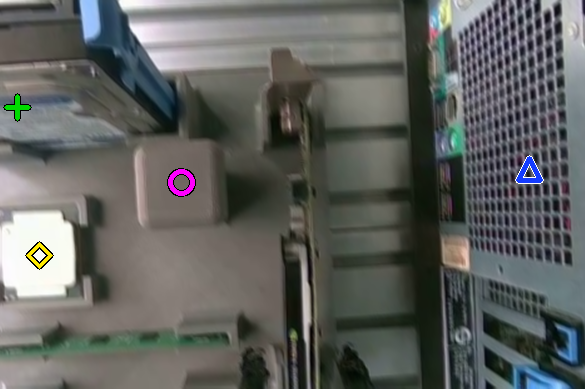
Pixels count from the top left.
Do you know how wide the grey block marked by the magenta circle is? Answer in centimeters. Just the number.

3.0

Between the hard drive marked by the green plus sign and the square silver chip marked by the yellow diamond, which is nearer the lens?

hard drive

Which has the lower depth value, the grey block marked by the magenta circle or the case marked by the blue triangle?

grey block

